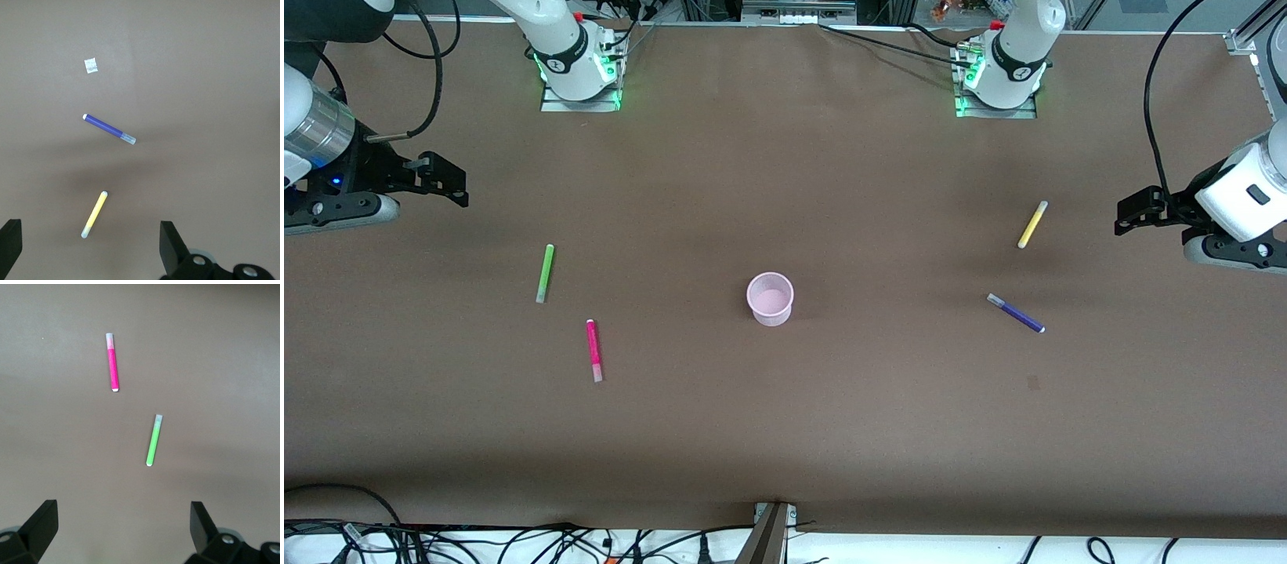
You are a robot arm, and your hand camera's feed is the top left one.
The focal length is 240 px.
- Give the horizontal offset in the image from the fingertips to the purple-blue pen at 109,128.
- 0.016 meters right.
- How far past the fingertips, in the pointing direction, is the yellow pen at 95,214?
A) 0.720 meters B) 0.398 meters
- B
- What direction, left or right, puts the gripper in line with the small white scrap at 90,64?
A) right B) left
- B
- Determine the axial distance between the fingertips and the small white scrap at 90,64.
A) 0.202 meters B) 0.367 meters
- B
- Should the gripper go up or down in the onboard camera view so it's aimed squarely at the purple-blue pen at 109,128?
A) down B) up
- B
